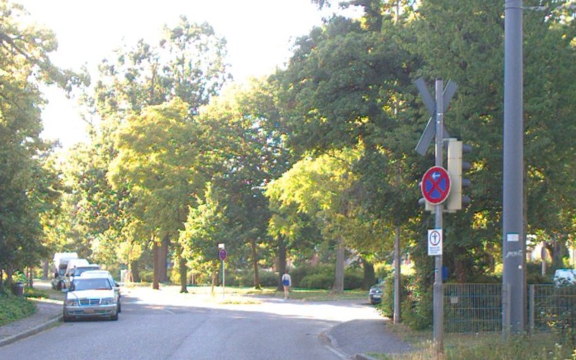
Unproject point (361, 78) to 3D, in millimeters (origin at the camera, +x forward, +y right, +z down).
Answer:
(24273, 1632, -2146)

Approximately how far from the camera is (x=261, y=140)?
7453cm

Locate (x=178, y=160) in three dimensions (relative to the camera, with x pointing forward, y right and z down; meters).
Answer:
(76.17, -7.66, -1.30)

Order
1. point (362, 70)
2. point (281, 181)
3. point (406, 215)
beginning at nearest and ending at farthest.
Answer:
point (362, 70)
point (406, 215)
point (281, 181)

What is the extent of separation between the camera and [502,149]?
2141 cm

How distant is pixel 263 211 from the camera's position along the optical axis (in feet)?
244

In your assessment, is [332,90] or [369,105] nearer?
[332,90]

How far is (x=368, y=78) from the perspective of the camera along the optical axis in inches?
987

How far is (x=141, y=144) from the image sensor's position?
2982 inches

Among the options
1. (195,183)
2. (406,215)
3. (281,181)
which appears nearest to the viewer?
(406,215)

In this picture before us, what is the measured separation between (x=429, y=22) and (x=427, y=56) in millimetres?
778

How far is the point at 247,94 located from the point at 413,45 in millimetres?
53248

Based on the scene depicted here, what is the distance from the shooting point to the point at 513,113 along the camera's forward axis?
1951 cm

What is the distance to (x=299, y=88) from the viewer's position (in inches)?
1124

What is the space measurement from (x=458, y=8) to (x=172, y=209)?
5421 centimetres

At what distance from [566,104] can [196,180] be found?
54955 millimetres

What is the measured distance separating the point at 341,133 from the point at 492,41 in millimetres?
3840

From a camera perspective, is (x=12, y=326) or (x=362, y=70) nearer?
(x=362, y=70)

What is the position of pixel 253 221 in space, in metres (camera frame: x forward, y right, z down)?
(74.45, -2.37, 2.72)

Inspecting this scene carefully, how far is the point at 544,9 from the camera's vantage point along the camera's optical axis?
22.5 m

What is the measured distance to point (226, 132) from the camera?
2984 inches

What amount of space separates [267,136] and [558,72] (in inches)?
2100
